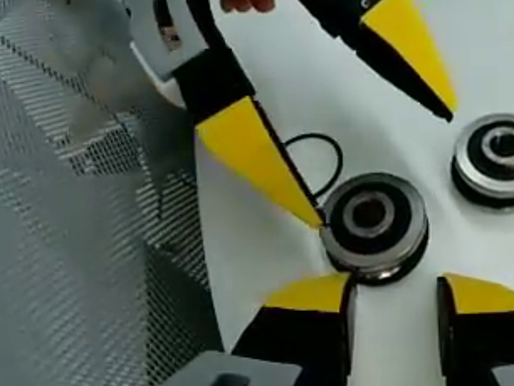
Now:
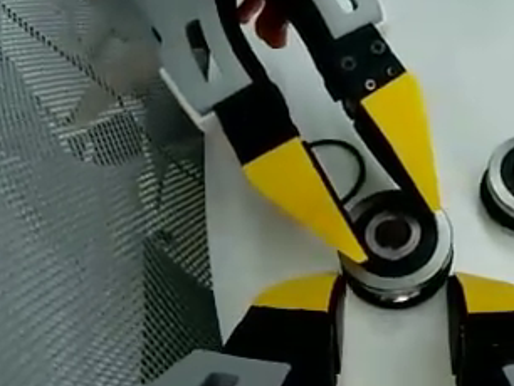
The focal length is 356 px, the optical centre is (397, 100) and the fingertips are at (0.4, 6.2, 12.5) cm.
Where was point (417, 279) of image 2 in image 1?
[393, 255]
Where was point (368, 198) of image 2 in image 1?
[346, 183]
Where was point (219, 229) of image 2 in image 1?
[212, 228]
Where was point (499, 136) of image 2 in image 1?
[466, 118]
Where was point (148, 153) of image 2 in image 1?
[146, 166]
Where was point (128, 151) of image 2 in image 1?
[127, 166]
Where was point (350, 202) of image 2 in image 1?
[329, 188]
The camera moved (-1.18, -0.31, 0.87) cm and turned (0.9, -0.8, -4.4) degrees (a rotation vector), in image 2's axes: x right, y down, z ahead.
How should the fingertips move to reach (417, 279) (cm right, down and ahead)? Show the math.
In image 1: (393, 255)
Lens distortion: too large to triangulate
Depth by eye ≈ 10.8 cm
Right of the camera ≈ 0.7 cm
Down from the camera ≈ 6.0 cm
Offset = (right, down, depth) - fingertips = (0.7, 6.0, 10.8) - (0.4, 6.2, 12.5) = (0.3, -0.2, -1.7) cm
Between the fingers? yes
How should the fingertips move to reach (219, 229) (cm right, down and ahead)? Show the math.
In image 1: (212, 228)
Lens distortion: too large to triangulate
Depth by eye ≈ 14.5 cm
Right of the camera ≈ -8.4 cm
Down from the camera ≈ 6.1 cm
Offset = (right, down, depth) - fingertips = (-8.4, 6.1, 14.5) - (0.4, 6.2, 12.5) = (-8.8, -0.1, 2.0) cm
Between the fingers? no
